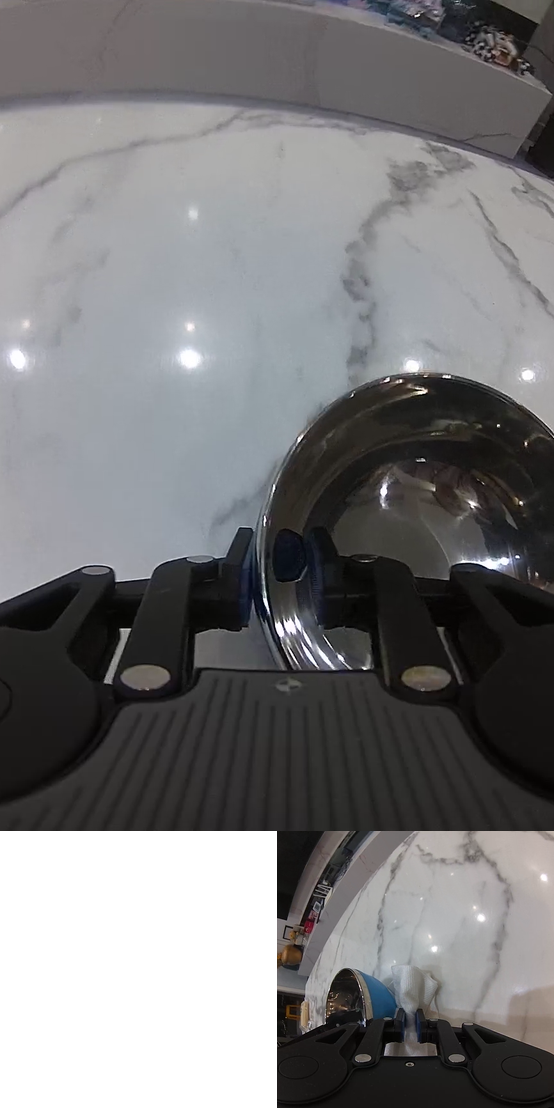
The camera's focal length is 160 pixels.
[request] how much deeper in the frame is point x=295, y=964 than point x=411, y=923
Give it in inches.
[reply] 67.0 inches
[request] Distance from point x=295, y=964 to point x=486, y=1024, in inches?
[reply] 101.4 inches
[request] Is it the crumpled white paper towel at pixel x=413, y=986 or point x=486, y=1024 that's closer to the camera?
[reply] Point x=486, y=1024
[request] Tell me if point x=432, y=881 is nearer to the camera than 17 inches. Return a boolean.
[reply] True
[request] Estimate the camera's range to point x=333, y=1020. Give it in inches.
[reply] 7.7 inches
